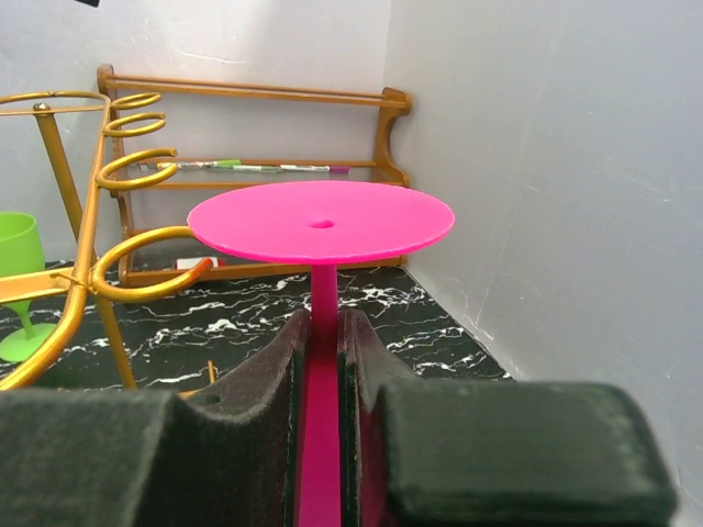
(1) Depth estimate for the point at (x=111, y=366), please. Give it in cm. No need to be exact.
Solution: 53 cm.
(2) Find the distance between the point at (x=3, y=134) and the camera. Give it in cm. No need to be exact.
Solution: 66 cm.
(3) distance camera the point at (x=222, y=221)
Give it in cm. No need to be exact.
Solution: 12 cm.
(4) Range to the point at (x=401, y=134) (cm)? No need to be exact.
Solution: 82 cm.
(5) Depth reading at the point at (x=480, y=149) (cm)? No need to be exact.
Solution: 64 cm.
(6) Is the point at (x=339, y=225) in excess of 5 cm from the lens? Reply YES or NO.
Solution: YES.
